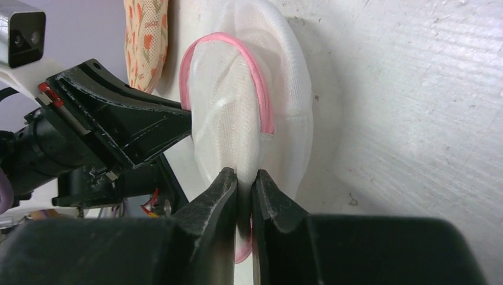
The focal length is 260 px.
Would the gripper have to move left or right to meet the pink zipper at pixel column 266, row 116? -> The pink zipper at pixel column 266, row 116? right.
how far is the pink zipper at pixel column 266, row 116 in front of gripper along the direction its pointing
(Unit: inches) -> About 0.6 inches.
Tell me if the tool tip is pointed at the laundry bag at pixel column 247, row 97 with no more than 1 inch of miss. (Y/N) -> N
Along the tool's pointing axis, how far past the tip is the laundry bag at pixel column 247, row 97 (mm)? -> That'd be 22 millimeters.
